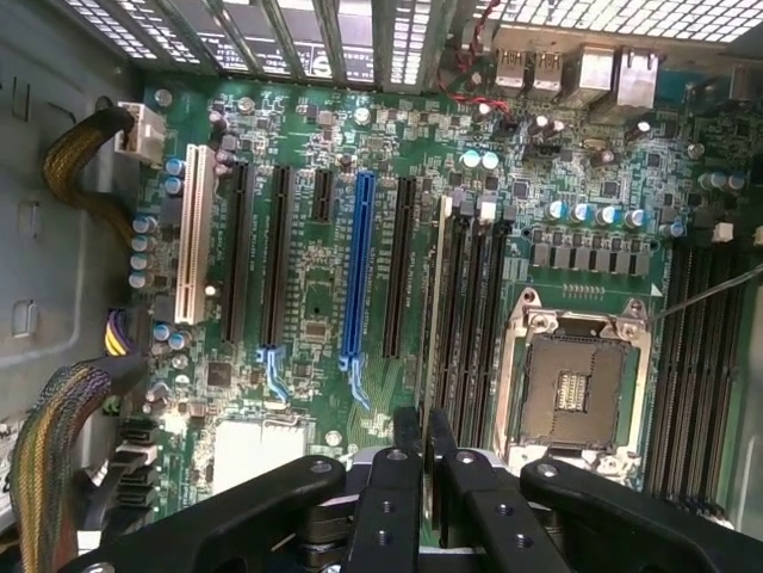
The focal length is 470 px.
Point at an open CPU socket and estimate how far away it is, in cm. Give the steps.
Position in the image: (575, 387)
Edges: (498, 379), (644, 392)
Size in pixels = sqrt((644 - 498)**2 + (392 - 379)**2) = 147 px
Real size ~ 7.8 cm
Distance = focal length * real size / size in pixels = 470 * 7.8 / 147 = 24.9 cm
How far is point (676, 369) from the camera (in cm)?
24.1
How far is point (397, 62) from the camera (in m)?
0.197
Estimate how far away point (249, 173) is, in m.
0.226
